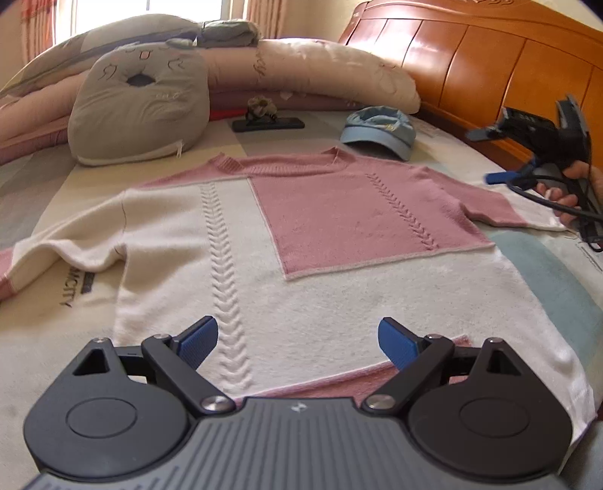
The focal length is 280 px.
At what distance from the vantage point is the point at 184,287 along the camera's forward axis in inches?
8.84

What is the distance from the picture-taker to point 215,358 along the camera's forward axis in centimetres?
17.9

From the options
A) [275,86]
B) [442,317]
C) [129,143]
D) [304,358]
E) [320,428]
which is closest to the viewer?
[320,428]

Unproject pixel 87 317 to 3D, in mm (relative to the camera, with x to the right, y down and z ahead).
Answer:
(-184, 56, 189)

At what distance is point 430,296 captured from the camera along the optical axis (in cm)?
23.9

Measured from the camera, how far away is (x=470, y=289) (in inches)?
9.82

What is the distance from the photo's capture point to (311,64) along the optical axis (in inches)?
25.43

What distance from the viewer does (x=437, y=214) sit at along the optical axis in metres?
0.352

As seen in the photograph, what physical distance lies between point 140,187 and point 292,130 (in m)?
0.361

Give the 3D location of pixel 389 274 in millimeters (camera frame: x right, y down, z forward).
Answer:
(87, 20, 255)

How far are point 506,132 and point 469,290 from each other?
7.54 inches

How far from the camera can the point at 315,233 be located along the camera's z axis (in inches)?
11.60

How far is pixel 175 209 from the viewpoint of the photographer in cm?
30.9

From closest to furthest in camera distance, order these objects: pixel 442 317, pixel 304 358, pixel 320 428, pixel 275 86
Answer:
1. pixel 320 428
2. pixel 304 358
3. pixel 442 317
4. pixel 275 86

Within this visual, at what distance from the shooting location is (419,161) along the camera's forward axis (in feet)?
1.730

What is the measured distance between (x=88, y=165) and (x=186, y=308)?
16.08 inches

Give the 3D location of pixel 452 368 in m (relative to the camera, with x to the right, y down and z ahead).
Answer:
(0.054, 0.040, 0.081)

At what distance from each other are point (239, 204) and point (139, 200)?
125 millimetres

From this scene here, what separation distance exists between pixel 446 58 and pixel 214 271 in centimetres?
109.0

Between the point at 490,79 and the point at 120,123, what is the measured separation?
3.340 ft

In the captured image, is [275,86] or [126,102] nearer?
[126,102]

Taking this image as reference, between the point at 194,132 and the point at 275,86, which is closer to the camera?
the point at 194,132

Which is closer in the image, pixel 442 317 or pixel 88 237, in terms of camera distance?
pixel 442 317
